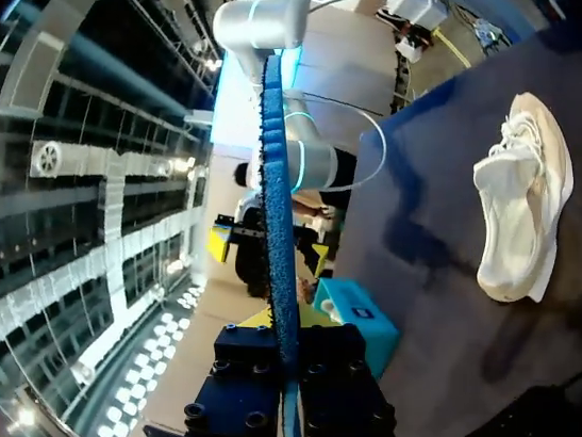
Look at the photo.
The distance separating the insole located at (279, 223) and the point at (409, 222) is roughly 0.6 m.
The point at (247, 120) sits 1.8 m from the camera.
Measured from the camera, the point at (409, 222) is 0.5 m away.
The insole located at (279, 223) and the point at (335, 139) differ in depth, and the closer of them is the insole located at (279, 223).
